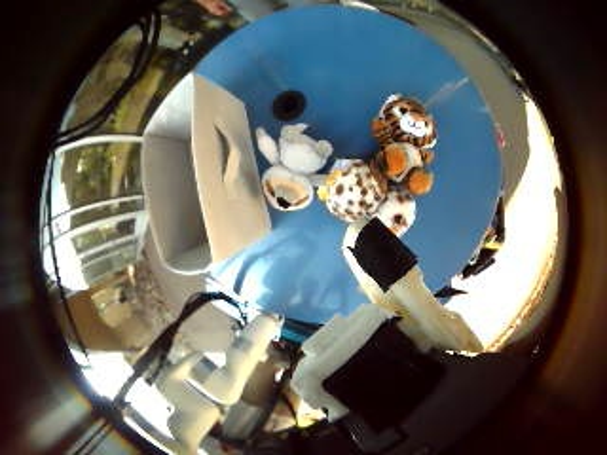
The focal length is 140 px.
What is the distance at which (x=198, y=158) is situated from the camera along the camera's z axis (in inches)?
5.88

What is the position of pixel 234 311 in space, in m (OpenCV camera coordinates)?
(-0.281, 0.365, 0.502)

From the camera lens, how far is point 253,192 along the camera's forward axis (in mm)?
272

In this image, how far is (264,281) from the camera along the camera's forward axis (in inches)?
14.26

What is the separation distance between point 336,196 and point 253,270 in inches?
11.69

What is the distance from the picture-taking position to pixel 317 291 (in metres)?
0.32

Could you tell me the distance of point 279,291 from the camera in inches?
13.99

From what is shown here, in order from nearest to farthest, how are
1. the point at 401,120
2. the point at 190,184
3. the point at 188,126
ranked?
the point at 401,120, the point at 188,126, the point at 190,184

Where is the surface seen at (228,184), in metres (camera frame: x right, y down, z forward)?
(-0.116, -0.061, 0.208)

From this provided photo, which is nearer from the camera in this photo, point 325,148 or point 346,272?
point 325,148

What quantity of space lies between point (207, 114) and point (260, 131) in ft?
0.31

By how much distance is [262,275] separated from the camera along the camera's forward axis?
360mm

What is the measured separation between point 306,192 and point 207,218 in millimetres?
145

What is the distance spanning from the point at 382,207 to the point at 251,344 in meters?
0.48

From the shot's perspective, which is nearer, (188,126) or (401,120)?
(401,120)

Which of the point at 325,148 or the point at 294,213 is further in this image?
the point at 294,213

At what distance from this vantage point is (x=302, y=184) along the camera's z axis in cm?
21.5

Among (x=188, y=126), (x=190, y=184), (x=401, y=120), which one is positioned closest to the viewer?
(x=401, y=120)

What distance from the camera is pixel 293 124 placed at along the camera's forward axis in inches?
10.11

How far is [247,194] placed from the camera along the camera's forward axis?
25.5 cm

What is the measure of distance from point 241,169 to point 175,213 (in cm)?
22.5

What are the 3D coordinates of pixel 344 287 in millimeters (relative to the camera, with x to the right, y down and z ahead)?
(95, 144, 304)

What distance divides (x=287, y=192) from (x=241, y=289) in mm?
347
